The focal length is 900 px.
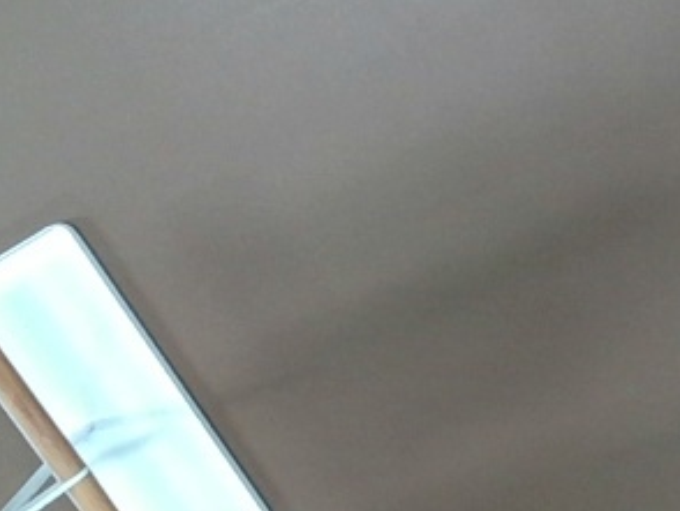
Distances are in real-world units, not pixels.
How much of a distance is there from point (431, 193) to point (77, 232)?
0.706ft

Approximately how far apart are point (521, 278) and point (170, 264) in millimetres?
212

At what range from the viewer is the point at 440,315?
1.770 ft

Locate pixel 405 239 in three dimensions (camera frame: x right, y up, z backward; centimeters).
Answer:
(4.0, 1.0, -53.0)

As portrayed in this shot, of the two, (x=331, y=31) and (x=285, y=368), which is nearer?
(x=331, y=31)

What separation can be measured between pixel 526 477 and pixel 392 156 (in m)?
0.220

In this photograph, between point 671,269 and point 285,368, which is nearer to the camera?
point 671,269

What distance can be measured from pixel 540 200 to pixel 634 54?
97 mm

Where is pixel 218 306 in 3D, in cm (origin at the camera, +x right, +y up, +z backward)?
(-7.3, -3.1, -55.6)

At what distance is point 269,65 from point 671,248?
0.256 meters

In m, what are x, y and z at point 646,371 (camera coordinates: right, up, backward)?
(0.186, -0.070, -0.532)

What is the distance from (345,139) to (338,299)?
0.097 m

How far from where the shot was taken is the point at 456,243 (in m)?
0.527

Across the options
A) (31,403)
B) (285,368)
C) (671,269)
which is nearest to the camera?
(31,403)

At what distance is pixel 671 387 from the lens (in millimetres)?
532

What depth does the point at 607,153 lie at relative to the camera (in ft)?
1.643

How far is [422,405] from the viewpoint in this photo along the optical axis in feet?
1.826

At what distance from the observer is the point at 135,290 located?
561 mm

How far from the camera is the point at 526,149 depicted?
506 millimetres

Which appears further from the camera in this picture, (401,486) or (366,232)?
(401,486)

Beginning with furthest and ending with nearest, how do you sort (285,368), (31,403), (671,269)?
(285,368) > (671,269) > (31,403)

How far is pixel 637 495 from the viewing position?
21.83 inches

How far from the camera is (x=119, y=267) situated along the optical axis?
0.558 metres
